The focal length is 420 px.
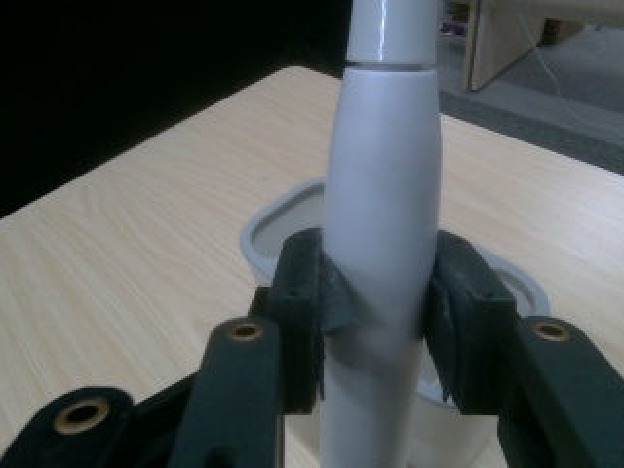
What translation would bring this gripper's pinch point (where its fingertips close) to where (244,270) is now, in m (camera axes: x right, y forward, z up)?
(-0.071, 0.252, -0.022)

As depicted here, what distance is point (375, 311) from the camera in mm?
89

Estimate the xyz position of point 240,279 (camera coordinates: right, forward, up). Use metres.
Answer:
(-0.059, 0.357, -0.038)

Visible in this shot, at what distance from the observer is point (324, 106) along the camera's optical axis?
530 mm

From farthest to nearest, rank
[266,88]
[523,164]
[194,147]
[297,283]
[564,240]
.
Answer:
[266,88]
[194,147]
[523,164]
[564,240]
[297,283]

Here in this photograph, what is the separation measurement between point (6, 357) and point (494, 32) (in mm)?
1708

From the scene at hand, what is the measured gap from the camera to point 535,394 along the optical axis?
6.0 centimetres

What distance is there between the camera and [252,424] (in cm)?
5.2

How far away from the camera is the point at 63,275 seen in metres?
0.39

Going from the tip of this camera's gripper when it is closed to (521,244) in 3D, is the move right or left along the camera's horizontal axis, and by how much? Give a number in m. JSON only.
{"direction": "right", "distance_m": 0.159}

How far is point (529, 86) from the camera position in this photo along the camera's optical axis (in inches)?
62.17

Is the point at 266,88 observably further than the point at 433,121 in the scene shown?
Yes

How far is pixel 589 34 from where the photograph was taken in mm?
1783

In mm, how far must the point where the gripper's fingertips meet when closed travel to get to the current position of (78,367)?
298

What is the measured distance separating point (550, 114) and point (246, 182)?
1.40 meters

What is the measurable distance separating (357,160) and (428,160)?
0.54 inches

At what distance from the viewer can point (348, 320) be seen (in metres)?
0.09

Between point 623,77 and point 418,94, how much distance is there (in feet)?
6.39

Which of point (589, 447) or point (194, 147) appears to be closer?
point (589, 447)

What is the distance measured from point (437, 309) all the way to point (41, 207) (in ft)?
1.64

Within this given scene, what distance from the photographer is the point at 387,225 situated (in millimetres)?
83

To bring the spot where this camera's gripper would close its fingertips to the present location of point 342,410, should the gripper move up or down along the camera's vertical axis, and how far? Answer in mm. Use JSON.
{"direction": "down", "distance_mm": 36}

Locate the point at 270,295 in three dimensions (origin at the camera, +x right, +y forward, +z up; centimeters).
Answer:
(-0.7, 7.5, -1.1)

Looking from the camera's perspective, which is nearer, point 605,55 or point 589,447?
point 589,447

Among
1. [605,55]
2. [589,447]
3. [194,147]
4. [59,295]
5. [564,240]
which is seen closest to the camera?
[589,447]

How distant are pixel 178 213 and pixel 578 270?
14.14 inches

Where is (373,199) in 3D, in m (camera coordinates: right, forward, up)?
(0.012, 0.082, 0.007)
